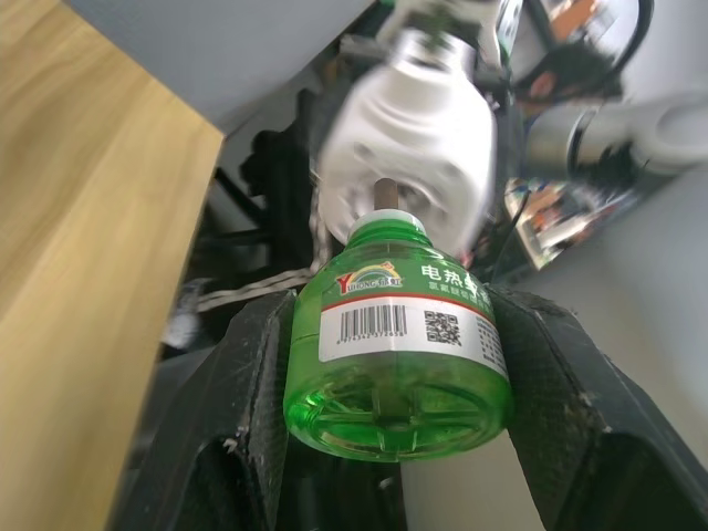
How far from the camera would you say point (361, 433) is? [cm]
8.3 cm

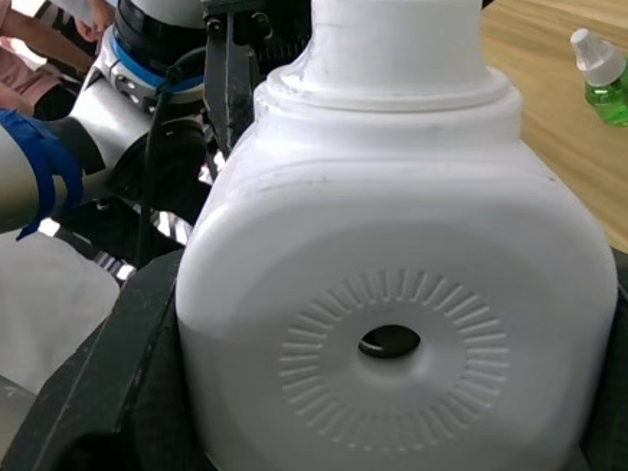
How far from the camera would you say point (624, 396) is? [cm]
7.2 cm

